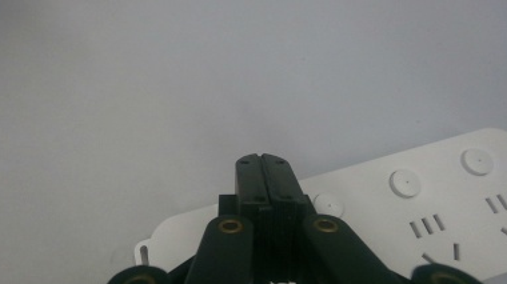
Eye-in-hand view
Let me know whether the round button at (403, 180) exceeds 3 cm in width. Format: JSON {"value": false}
